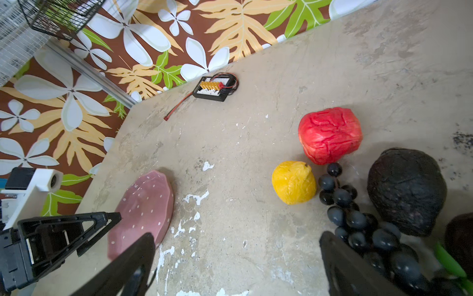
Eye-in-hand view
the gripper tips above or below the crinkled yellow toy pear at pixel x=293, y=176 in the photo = below
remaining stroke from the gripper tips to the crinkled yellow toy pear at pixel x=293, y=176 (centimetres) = 11.3
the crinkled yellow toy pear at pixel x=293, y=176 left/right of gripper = right
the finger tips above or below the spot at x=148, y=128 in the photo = below
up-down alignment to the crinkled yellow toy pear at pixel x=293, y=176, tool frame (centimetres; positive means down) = 3.7
